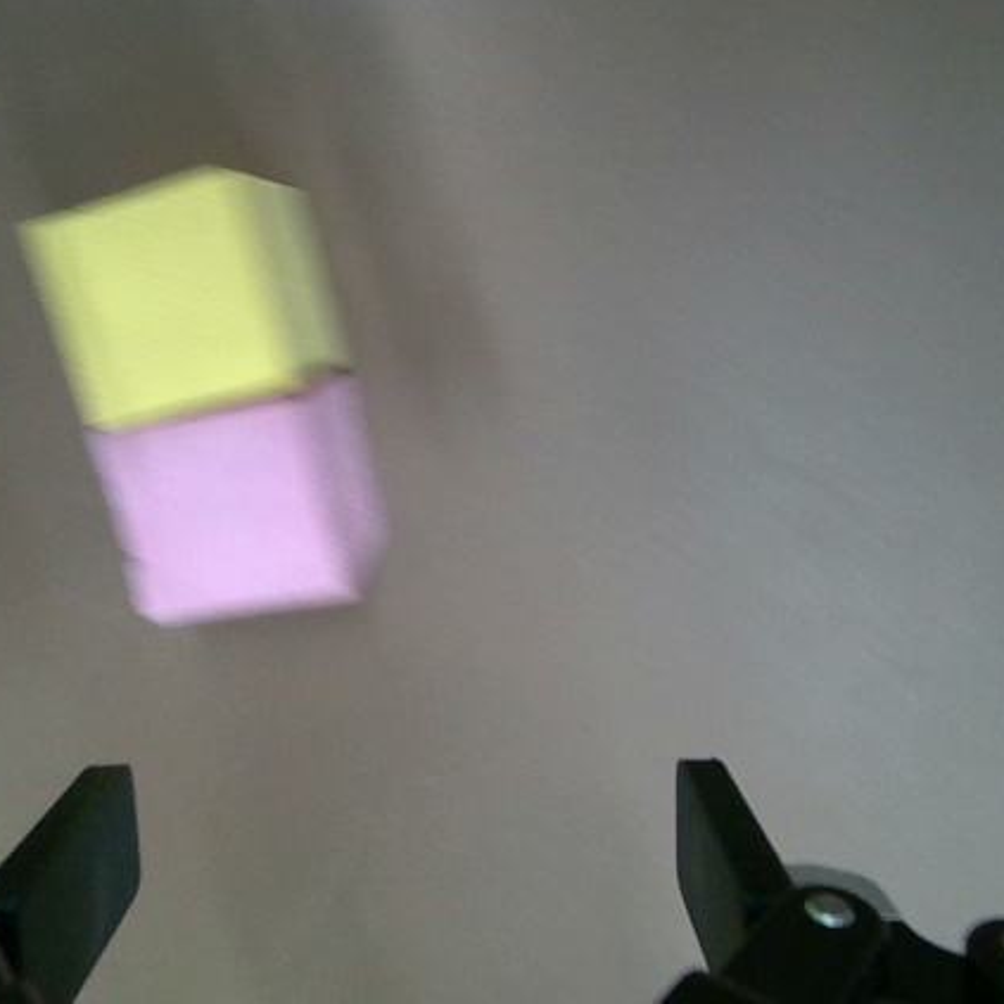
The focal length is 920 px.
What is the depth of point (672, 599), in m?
0.318
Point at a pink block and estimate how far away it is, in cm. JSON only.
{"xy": [243, 506], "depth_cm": 26.1}
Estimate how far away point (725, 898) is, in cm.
12.0
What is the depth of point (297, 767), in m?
0.343
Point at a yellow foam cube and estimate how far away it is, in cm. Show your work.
Position in the image: (186, 290)
Edge pixels: (152, 183), (221, 405)
Span in the image = √((221 − 152)² + (405 − 183)²) = 232 px
Actual span ≈ 6.0 cm
Depth = focal length × actual span / span in the image = 920 × 6.0 / 232 = 23.8 cm
